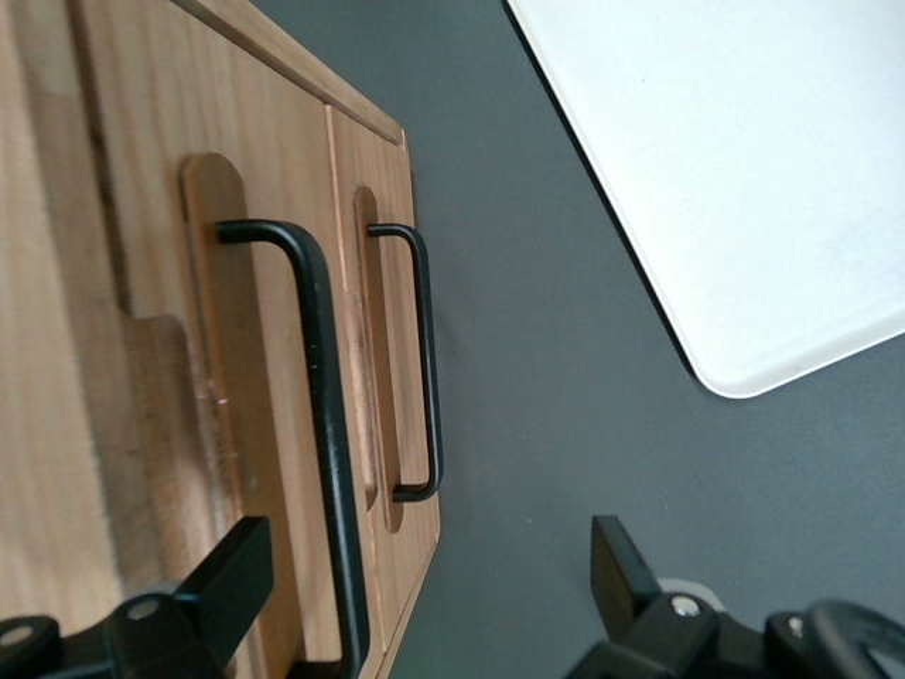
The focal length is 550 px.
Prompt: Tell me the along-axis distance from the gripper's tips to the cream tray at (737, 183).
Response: 10.3 inches

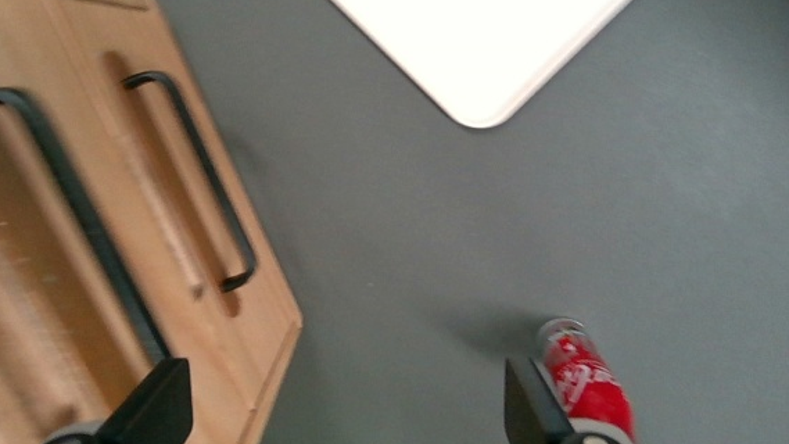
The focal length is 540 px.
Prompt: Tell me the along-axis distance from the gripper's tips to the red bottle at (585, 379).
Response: 10.8 inches

